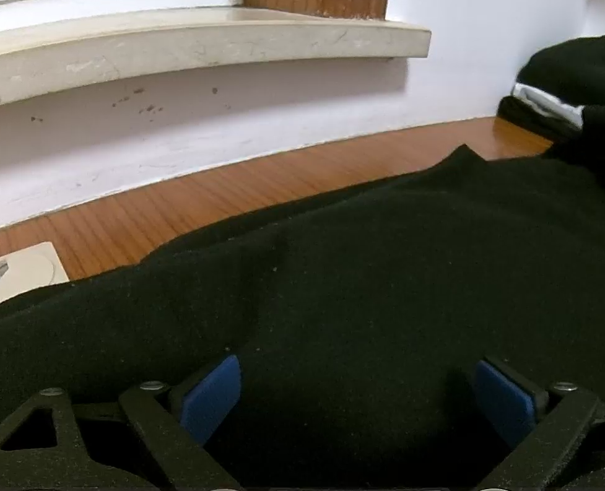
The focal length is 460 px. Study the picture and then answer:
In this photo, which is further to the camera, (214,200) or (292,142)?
(292,142)

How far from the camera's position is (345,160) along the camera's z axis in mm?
382

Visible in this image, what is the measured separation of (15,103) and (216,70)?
0.14 m

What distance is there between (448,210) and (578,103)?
0.45m

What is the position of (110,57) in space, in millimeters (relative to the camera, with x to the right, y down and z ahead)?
(-104, -99, 217)

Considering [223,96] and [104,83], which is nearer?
[104,83]

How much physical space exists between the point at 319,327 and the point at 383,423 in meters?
0.04

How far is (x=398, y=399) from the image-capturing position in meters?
0.14

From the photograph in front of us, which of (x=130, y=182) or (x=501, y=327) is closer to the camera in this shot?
(x=501, y=327)

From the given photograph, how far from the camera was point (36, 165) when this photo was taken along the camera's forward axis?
0.827ft

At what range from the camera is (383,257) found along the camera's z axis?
199 mm

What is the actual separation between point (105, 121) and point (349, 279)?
19.3 centimetres

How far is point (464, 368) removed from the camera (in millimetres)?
153

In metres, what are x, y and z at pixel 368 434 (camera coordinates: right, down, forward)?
(0.019, 0.057, 0.132)

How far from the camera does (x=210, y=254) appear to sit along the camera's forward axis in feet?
0.62

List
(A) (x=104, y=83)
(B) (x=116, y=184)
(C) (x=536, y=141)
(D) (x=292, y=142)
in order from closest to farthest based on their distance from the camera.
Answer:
(A) (x=104, y=83), (B) (x=116, y=184), (D) (x=292, y=142), (C) (x=536, y=141)

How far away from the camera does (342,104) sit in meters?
0.41

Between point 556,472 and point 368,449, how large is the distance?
0.242 feet

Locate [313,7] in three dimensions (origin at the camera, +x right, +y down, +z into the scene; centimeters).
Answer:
(0.4, -18.6, 32.9)

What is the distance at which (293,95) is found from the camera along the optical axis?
0.36 metres

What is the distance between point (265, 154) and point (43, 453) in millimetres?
328

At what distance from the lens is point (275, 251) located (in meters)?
0.19

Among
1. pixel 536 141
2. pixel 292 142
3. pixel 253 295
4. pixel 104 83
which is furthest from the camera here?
pixel 536 141
